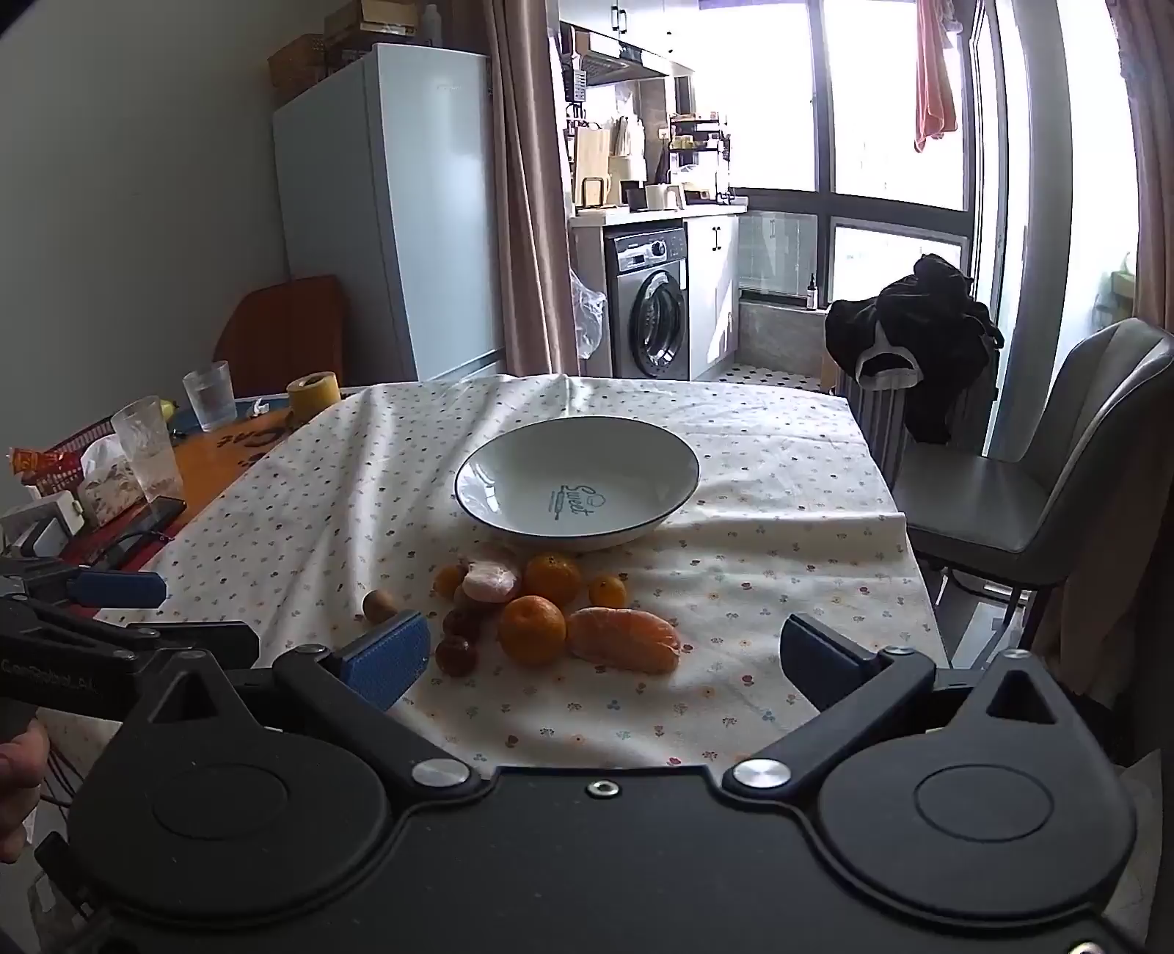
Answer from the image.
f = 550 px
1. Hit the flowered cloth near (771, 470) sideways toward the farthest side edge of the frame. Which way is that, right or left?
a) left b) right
a
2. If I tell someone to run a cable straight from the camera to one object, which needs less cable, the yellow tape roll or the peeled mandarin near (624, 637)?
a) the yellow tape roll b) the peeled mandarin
b
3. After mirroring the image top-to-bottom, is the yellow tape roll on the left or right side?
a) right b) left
b
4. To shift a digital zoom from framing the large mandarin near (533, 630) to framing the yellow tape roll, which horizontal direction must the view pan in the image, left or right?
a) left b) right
a
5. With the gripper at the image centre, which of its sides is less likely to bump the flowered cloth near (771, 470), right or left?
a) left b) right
a
